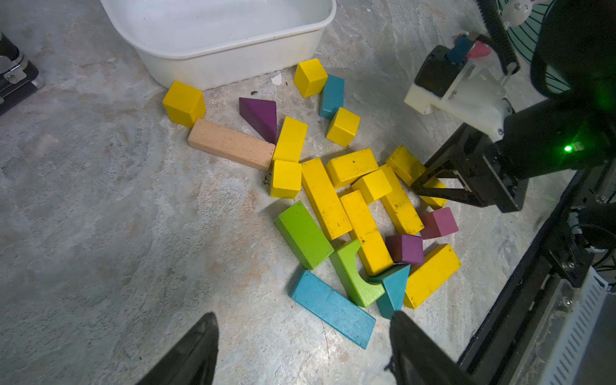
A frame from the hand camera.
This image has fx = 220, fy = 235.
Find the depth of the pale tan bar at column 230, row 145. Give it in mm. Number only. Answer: 236
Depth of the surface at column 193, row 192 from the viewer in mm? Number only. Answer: 227
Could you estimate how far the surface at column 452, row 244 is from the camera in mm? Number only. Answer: 291
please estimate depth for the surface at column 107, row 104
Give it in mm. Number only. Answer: 231
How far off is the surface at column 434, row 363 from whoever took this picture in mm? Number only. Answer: 65
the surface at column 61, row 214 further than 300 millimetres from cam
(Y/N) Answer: N.
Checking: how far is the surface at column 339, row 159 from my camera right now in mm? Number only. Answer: 251
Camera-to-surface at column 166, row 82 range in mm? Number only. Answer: 236
